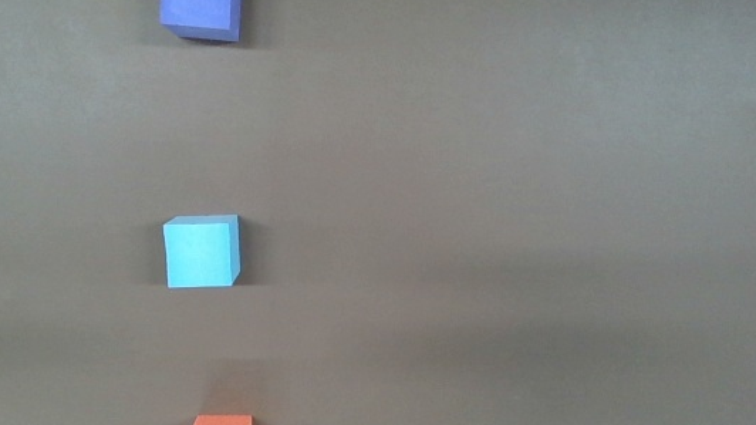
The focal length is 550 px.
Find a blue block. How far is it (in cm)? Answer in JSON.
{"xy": [201, 242], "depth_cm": 50.2}
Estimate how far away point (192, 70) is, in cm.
53.2
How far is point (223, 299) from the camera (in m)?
0.579
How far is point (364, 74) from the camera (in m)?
0.534
